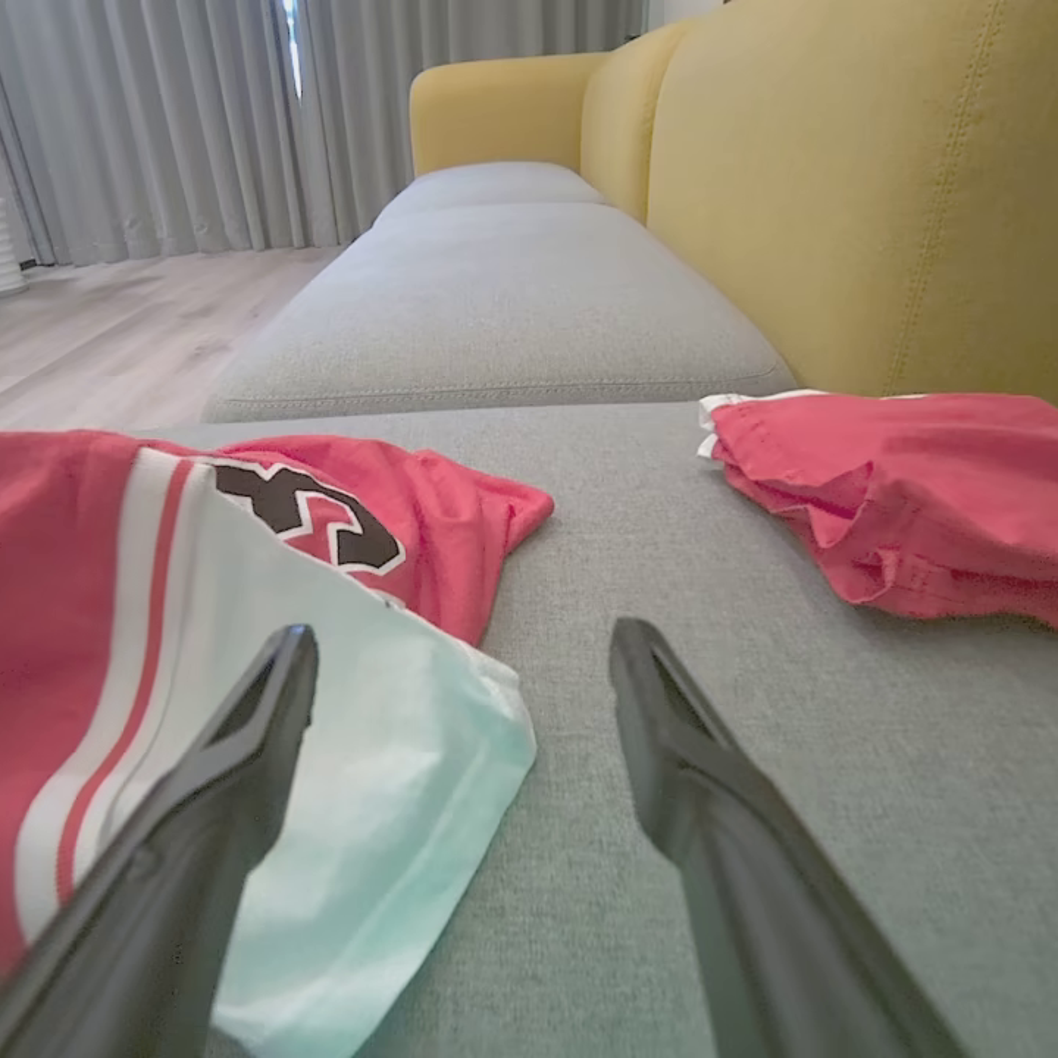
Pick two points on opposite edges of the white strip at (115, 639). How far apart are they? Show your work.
True span ≈ 10.9 cm
Edges: (23, 936), (172, 458)
Apparent span = √((172 - 23)² + (936 - 458)²) = 501 px
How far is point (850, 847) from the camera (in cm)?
18.6
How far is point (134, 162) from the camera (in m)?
3.393
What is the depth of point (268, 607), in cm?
18.9
